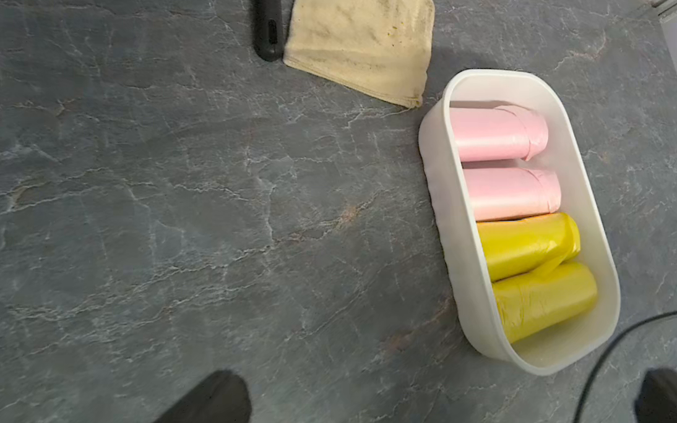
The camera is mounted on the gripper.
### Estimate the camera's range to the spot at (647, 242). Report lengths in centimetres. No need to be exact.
Depth: 50 centimetres.

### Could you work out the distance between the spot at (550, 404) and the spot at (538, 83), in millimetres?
That's roughly 292 millimetres.

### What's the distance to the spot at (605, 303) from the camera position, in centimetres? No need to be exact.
The depth is 35 centimetres.

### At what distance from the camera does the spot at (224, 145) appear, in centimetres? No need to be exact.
Roughly 32 centimetres.

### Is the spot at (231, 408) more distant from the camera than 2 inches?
Yes.

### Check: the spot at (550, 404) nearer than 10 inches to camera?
No.

